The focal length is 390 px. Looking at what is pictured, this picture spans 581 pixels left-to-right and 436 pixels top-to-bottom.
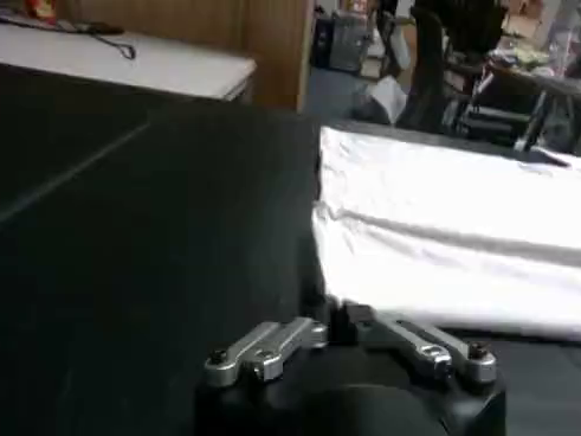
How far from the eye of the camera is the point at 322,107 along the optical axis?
4097 millimetres

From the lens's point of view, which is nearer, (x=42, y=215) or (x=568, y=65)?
(x=42, y=215)

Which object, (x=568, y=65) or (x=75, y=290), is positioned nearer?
(x=75, y=290)

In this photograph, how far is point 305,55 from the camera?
100.1cm

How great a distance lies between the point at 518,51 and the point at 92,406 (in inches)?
102.38

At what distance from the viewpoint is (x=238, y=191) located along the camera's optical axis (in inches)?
14.06

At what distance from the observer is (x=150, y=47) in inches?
39.41

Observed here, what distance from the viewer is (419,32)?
1.574 m

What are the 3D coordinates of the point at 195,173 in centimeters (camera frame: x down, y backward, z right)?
(-4.2, -37.7, -8.9)

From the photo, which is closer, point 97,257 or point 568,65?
point 97,257

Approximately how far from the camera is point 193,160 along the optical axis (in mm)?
404

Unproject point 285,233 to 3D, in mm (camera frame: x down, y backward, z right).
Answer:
(12, -305, -3)

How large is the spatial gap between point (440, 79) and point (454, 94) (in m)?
0.418

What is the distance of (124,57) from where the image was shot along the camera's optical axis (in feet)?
2.771

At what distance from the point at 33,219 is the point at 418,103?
1.669 metres

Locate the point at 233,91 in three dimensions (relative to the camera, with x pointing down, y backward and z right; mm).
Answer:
(-267, -837, -119)

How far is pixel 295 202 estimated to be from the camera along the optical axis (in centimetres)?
35.3

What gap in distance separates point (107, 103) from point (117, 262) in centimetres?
34.9

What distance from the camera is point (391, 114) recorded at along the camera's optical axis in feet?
11.066

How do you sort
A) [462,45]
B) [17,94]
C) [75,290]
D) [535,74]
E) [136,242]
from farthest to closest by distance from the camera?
[462,45]
[535,74]
[17,94]
[136,242]
[75,290]

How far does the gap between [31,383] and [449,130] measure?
1.664 metres

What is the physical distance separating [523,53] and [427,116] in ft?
3.386

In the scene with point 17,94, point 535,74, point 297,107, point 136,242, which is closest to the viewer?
point 136,242
